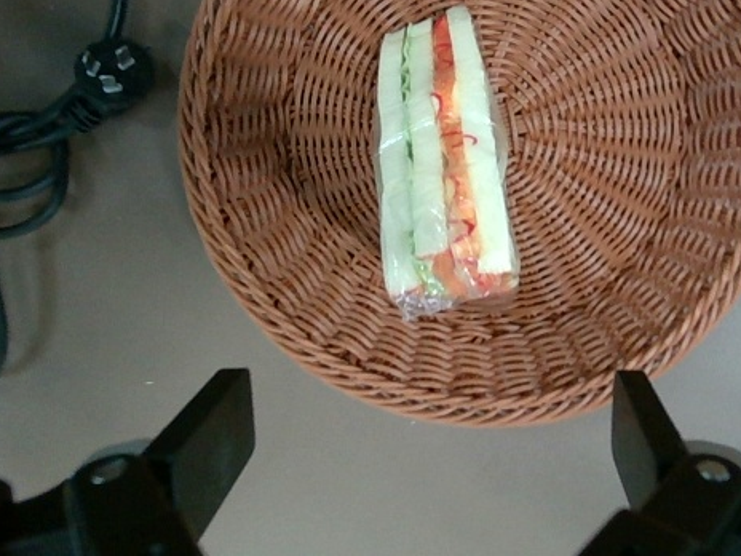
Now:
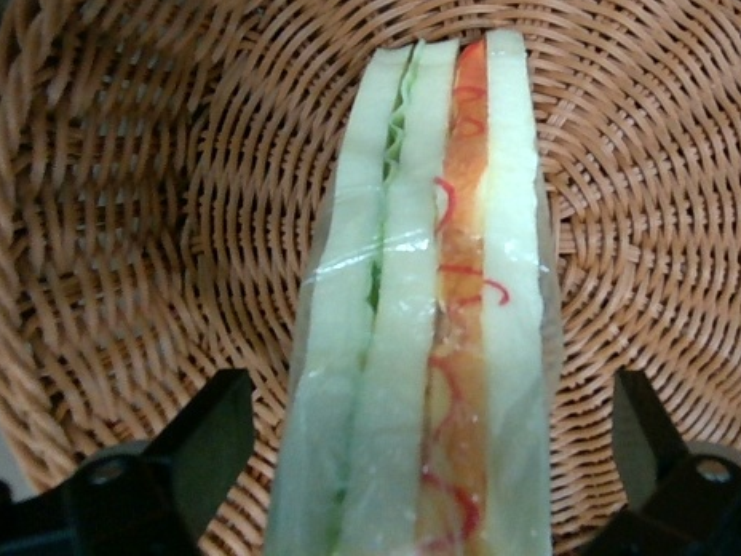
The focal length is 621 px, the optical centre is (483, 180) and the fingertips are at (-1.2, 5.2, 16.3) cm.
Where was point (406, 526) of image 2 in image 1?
[442, 235]
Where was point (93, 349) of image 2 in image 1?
[261, 238]
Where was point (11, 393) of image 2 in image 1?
[228, 261]
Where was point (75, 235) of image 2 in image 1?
[238, 175]
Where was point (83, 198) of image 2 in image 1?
[238, 153]
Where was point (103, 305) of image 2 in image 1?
[260, 214]
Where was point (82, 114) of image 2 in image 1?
[229, 104]
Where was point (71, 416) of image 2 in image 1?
[259, 274]
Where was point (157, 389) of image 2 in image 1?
[299, 261]
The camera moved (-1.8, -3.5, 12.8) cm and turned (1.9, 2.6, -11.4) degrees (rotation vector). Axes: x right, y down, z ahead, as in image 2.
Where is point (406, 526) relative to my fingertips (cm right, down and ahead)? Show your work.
Match in image 1: (442, 235)
Lens distortion: small
With the camera's turn undone = (442, 235) rotated by (-1.9, -2.6, 11.4) degrees = (401, 244)
Parallax in y = 244 - 526 = -282 px
Pixels from centre = 244 - 180 = 64 px
Depth = (focal length * move down - pixels from centre * move ahead) / parallax = (621 * (-3.5) - 64 * 12.8) / (-282) = (-2173.5 - 819.2) / (-282) = -2992.7 / (-282) = 10.6 cm
Right of the camera = (x - centre x) * depth / focal length = (406 - 483) * 10.6 / 621 = -1.3 cm
Down from the camera = (y - centre y) * depth / focal length = (526 - 180) * 10.6 / 621 = 5.9 cm
Offset = (right, down, depth) - fingertips = (-1.3, 5.9, 10.6) - (-1.2, 5.2, 16.3) = (-0.1, 0.7, -5.7) cm
Between the fingers? no
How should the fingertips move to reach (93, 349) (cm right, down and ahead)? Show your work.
Match in image 1: (261, 238)
Lens distortion: small
With the camera's turn undone = (261, 238) rotated by (-1.9, -2.6, 11.4) degrees = (219, 211)
Parallax in y = 211 - 349 = -138 px
Pixels from centre = 211 - 180 = 31 px
Depth = (focal length * move down - pixels from centre * move ahead) / parallax = (621 * (-3.5) - 31 * 12.8) / (-138) = (-2173.5 - 396.8) / (-138) = -2570.3 / (-138) = 18.6 cm
Right of the camera = (x - centre x) * depth / focal length = (93 - 483) * 18.6 / 621 = -11.7 cm
Down from the camera = (y - centre y) * depth / focal length = (349 - 180) * 18.6 / 621 = 5.1 cm
Offset = (right, down, depth) - fingertips = (-11.7, 5.1, 18.6) - (-1.2, 5.2, 16.3) = (-10.5, -0.1, 2.3) cm
Between the fingers? no
